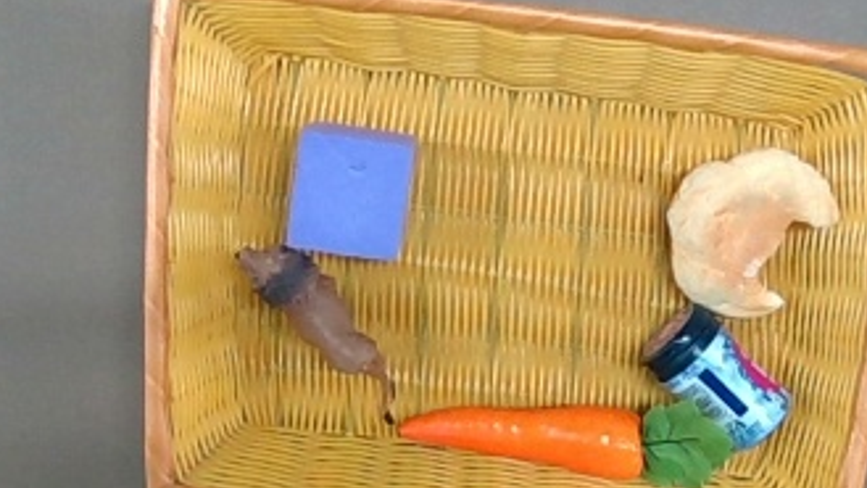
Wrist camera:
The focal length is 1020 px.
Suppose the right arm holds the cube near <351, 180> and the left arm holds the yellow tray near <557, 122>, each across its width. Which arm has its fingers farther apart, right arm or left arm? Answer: left arm
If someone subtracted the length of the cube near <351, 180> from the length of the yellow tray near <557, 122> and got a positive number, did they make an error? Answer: no
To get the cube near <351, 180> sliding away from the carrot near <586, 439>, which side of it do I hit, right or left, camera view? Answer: right
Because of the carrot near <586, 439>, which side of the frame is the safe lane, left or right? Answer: left
